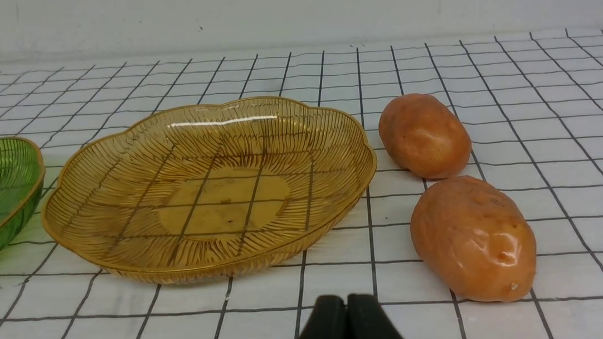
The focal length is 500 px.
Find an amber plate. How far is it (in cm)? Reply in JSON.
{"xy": [210, 187], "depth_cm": 44.2}
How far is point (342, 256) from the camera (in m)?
0.36
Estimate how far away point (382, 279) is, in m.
0.34
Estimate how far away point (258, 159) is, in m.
0.47
